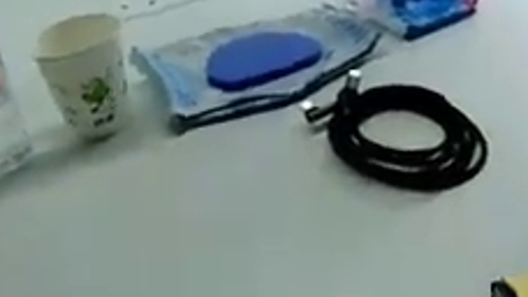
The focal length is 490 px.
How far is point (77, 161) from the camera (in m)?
0.360
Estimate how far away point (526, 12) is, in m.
0.469
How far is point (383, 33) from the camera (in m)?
0.428
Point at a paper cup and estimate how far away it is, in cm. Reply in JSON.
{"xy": [79, 56], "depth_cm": 33.6}
